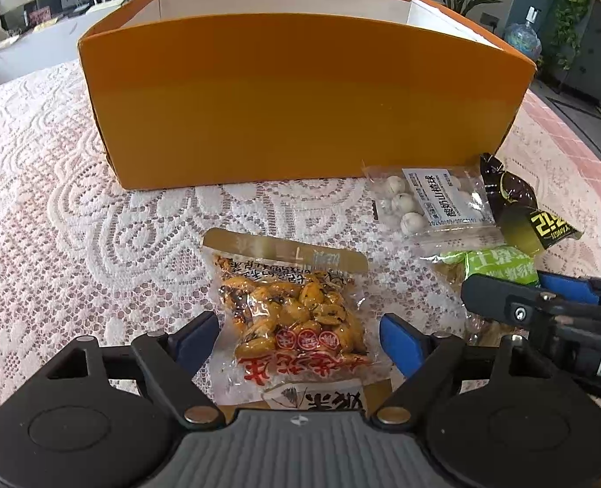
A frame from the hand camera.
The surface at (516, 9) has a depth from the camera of 1.51 m.
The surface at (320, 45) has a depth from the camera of 0.15 m.
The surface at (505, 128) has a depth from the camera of 0.21 m.
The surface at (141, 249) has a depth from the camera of 0.18 m.
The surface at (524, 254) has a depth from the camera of 0.15 m.
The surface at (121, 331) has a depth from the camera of 0.15 m.
